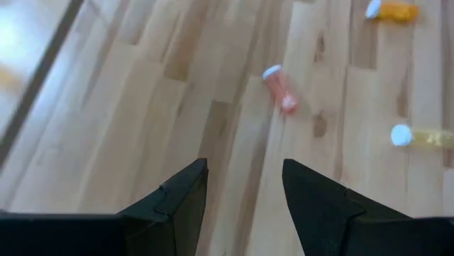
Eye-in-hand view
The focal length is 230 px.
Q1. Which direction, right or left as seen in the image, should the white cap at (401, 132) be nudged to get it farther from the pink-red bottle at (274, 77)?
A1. right

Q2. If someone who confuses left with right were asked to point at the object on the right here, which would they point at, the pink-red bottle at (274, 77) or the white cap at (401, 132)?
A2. the pink-red bottle

